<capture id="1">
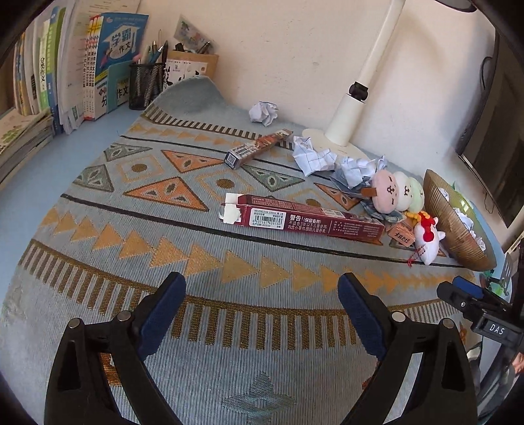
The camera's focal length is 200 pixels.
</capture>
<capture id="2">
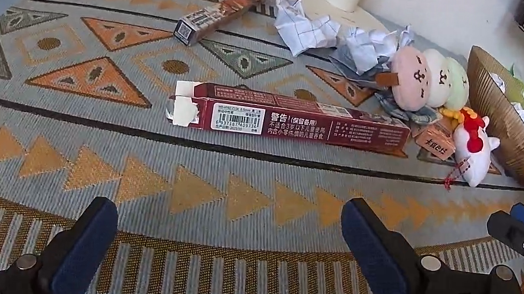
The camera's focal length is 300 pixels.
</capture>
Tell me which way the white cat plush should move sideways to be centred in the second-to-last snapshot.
Left
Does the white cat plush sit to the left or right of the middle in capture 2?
Right
